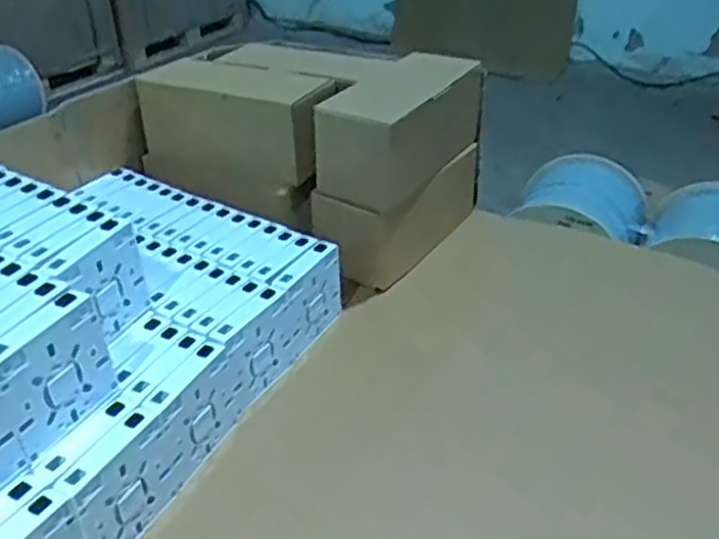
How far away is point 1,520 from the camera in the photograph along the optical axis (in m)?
0.471

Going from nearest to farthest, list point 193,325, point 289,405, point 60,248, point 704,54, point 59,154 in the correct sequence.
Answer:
point 60,248, point 193,325, point 289,405, point 59,154, point 704,54

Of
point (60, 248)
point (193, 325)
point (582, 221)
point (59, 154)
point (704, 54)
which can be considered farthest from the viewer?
point (704, 54)

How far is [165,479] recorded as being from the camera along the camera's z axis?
57.3cm

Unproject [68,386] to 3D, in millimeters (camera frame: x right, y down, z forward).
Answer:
(-202, 81, 522)

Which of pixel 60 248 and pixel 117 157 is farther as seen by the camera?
pixel 117 157

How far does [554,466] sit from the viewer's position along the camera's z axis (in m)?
0.790

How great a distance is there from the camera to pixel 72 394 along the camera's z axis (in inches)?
20.70

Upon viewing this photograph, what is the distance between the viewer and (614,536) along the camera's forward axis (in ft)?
1.765

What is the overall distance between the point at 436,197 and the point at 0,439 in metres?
0.530

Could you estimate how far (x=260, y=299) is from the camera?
2.173 feet

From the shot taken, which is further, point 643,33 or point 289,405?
point 643,33

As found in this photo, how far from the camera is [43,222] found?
0.610 m

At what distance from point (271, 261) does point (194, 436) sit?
7.40 inches

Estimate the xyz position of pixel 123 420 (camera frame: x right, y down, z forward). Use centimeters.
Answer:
(-17.2, 11.0, 54.5)

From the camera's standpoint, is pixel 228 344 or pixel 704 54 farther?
pixel 704 54

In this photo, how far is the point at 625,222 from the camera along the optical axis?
5.982 ft

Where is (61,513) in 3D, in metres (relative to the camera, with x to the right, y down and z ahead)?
(-0.193, 0.158, 0.485)

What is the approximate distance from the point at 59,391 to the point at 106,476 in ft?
0.219

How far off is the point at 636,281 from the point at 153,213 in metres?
0.597

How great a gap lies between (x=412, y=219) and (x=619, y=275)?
321 millimetres

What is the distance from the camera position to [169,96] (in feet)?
2.752

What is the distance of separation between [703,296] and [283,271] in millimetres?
508
